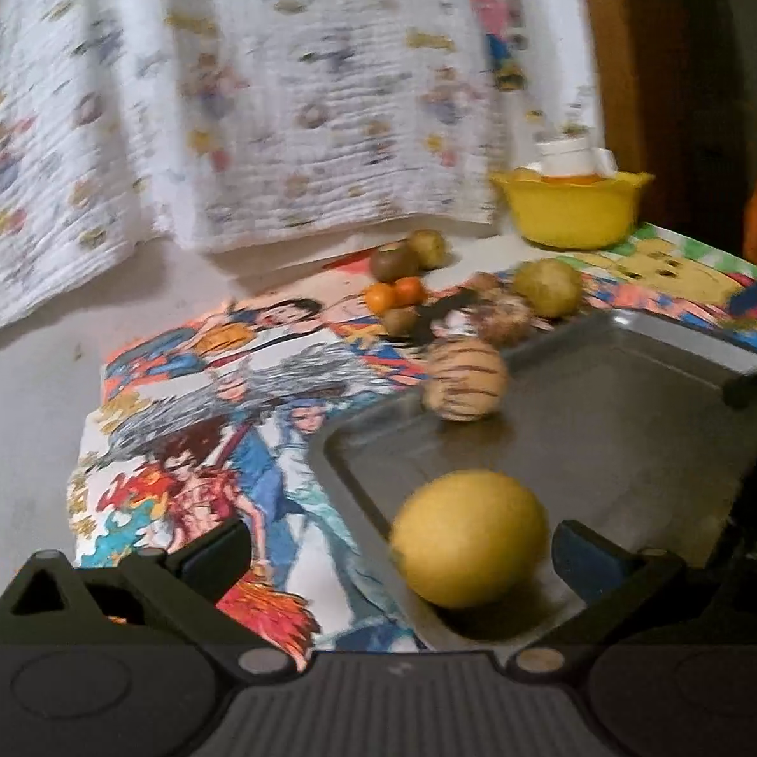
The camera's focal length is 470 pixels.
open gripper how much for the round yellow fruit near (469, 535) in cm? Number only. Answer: 5.7
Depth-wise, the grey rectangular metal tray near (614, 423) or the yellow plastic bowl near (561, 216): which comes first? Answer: grey rectangular metal tray
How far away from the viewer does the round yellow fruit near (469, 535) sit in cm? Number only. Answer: 15.9
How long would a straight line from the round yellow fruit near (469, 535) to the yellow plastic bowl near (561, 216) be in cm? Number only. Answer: 50.5
